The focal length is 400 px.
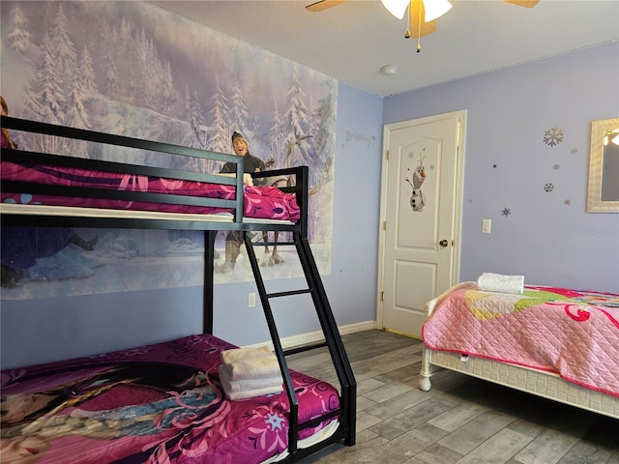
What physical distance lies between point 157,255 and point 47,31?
54.4 inches

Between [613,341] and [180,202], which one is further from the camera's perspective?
[613,341]

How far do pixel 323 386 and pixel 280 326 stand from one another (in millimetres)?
1397

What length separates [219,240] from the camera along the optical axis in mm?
2938

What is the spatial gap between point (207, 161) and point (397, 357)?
214 centimetres

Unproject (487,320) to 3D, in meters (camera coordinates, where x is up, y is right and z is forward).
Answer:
(-0.52, 1.05, 2.37)

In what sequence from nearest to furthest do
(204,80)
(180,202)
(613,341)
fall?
1. (180,202)
2. (613,341)
3. (204,80)

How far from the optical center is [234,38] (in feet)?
9.73

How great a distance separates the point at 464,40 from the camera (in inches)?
112

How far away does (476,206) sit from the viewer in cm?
351

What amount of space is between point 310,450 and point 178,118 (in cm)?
215

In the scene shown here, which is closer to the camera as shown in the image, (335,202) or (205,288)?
(205,288)

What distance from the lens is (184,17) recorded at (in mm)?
2686

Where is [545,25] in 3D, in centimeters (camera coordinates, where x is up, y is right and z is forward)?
(134, 153, 261)

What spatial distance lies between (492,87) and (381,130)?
1.14 metres

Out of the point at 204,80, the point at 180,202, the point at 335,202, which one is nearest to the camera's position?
the point at 180,202

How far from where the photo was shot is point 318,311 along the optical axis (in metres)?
2.03

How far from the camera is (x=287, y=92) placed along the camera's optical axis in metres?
3.36

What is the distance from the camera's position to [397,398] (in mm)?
2494

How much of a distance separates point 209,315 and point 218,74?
1728 mm

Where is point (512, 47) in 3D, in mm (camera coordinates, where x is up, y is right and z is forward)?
(1358, 1493, 2961)

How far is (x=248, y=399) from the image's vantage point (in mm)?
1812

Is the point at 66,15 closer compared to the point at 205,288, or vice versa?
the point at 66,15
